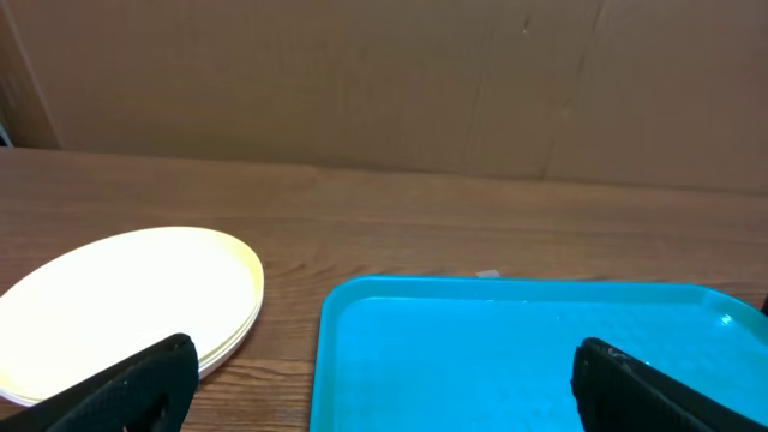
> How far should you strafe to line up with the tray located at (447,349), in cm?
right: 4.9
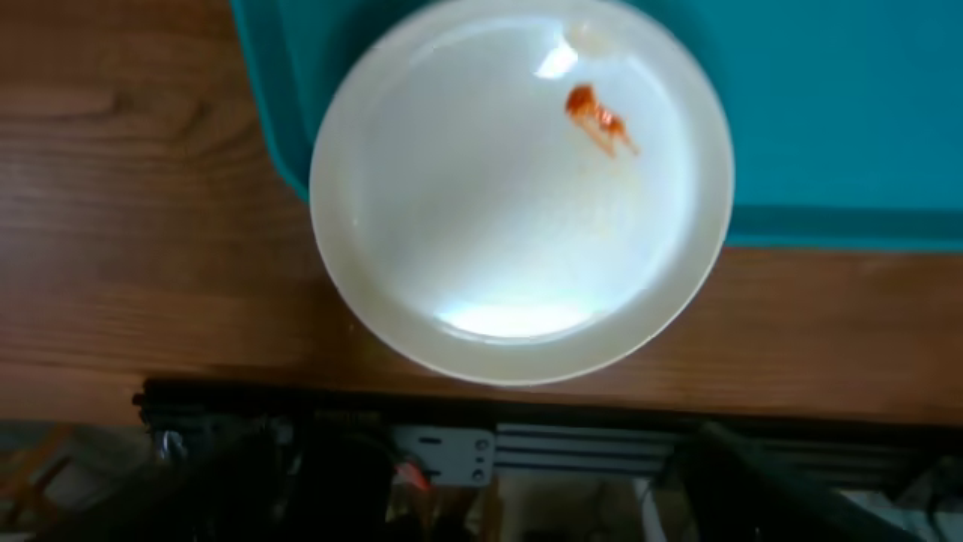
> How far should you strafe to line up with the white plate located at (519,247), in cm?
right: 1.9
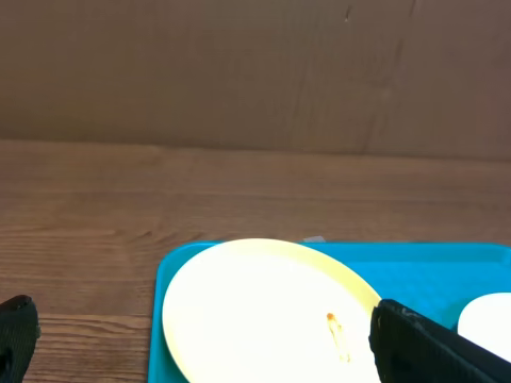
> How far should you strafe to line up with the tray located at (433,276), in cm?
right: 23.7
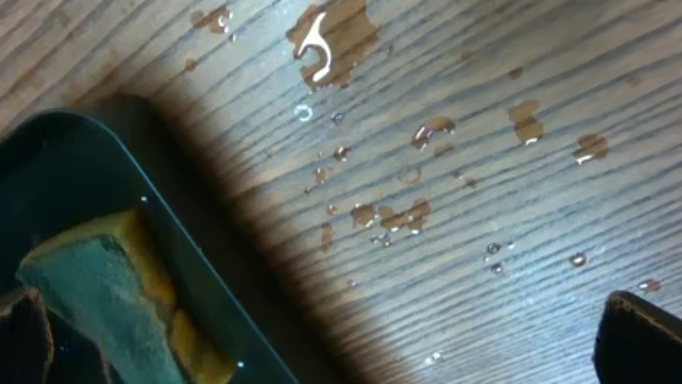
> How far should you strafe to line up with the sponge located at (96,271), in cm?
left: 9.2
